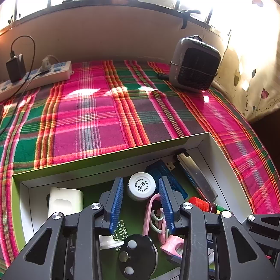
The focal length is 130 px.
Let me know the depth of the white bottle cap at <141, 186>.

12.3 cm

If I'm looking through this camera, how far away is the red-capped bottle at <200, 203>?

11.2 cm

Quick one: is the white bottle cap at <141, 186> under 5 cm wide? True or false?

true

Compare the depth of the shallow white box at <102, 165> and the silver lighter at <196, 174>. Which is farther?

the silver lighter

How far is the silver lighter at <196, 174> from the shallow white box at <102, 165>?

11.1 cm

